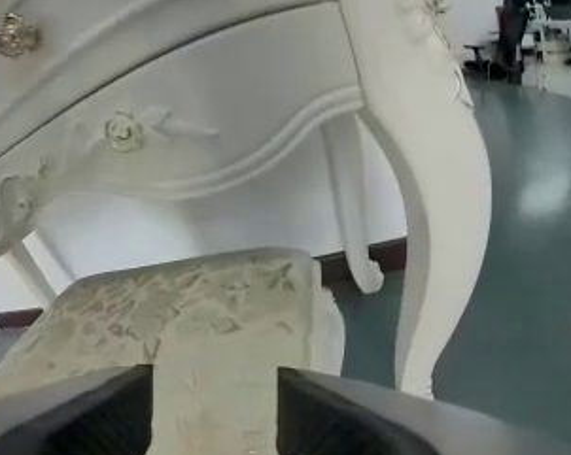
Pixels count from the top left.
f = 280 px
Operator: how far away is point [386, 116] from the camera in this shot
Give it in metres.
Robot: Close to 0.184 metres.
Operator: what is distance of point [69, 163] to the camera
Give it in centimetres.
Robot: I'd estimate 18.0 centimetres.
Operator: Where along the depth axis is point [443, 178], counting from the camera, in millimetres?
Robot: That's 198 millimetres.
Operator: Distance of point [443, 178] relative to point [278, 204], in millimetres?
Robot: Around 521 millimetres, point to point.
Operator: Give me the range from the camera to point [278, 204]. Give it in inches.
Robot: Around 27.7 inches.
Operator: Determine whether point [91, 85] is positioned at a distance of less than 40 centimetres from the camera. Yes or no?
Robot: yes
